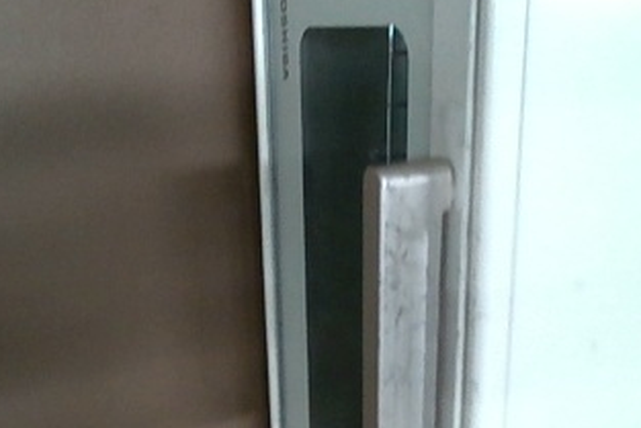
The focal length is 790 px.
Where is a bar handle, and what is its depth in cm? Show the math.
Pixel: (406, 197)
Edges: (363, 352), (437, 352)
Size in pixels = 437 − 363 = 74 px
Actual size ≈ 2.5 cm
Depth = focal length × actual size ÷ size in pixels = 790 × 2.5 ÷ 74 = 26.7 cm
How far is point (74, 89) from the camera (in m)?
0.374
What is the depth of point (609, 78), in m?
0.246
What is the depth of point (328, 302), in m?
0.355
